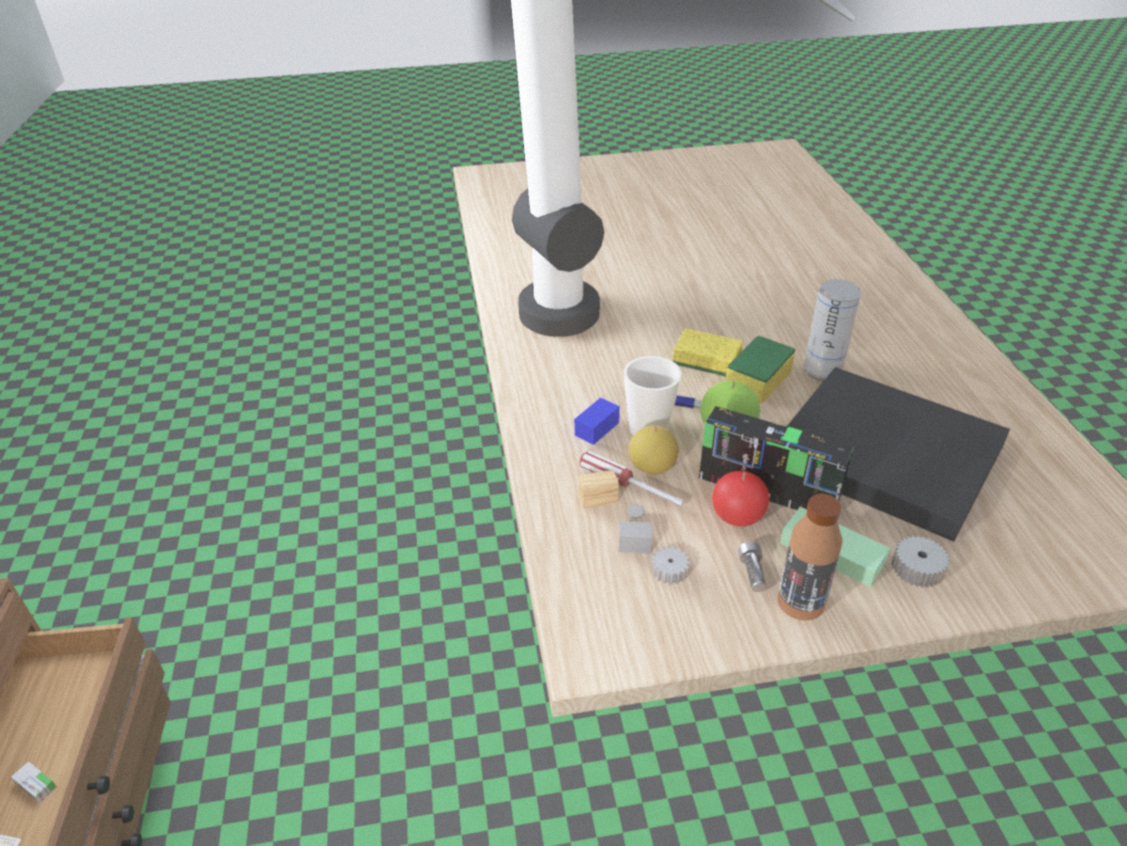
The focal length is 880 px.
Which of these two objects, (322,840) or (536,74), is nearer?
(536,74)

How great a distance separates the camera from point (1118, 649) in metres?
1.93

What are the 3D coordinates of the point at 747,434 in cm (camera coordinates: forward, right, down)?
(98.7, 20.6, 1.3)

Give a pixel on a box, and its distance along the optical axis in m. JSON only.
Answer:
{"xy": [774, 457], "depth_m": 0.987}

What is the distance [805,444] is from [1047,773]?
119.1cm

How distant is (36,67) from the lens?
15.106ft

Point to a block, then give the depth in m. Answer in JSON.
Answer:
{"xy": [596, 420], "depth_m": 1.103}

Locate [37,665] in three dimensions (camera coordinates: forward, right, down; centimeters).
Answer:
(158.1, -94.5, 43.4)

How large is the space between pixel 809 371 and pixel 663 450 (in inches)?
11.81

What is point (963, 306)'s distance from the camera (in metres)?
3.00

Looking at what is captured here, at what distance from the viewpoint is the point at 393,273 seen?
322.5 cm

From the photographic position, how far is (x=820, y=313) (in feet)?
3.77

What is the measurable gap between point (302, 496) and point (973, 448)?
174.5cm

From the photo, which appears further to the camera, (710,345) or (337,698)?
(337,698)

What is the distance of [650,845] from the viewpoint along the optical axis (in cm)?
161.1

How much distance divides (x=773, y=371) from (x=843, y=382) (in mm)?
93

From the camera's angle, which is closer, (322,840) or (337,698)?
(322,840)

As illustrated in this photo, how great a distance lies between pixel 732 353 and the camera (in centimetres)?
121.1

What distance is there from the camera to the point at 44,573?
213.4cm
